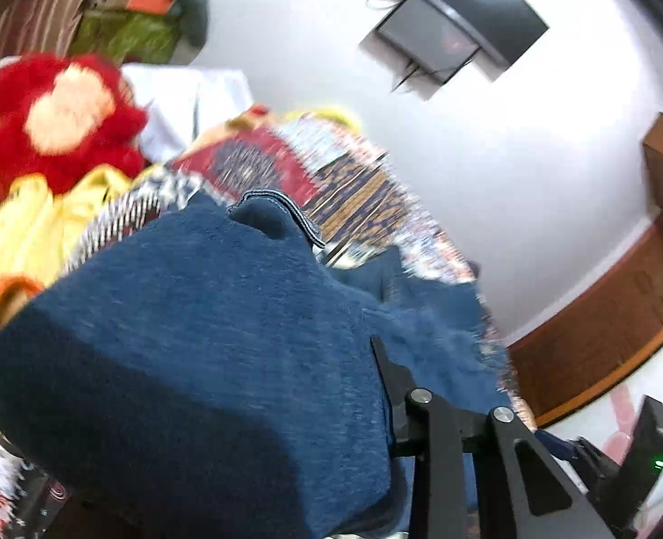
Looking at this photo, is pixel 437,231 or pixel 266,40 farther from where the picture was taken? Tell me briefly.
Answer: The more distant is pixel 266,40.
Looking at this photo, is pixel 544,144 or pixel 327,145 farther from where the picture was taken? Tell me briefly.
Answer: The more distant is pixel 544,144.
Looking at this photo, is pixel 326,427 or pixel 186,106 farther from where the picture was taken? Tell me briefly.
Answer: The more distant is pixel 186,106.
Any idea how far pixel 266,40 is from pixel 437,231? Tell me briefly.
Answer: Around 119.7 cm, point to point.
How distant is pixel 326,427 from pixel 186,106? Tell me briefly.
Answer: Roughly 68.2 cm.
From where this photo was taken, how far away is pixel 185,127? Tell me briefly.
Answer: It's about 47.8 cm away.
What's the spatial distance between pixel 327,145 and pixel 544,144? Tell me briefly.
Answer: About 137.7 cm.
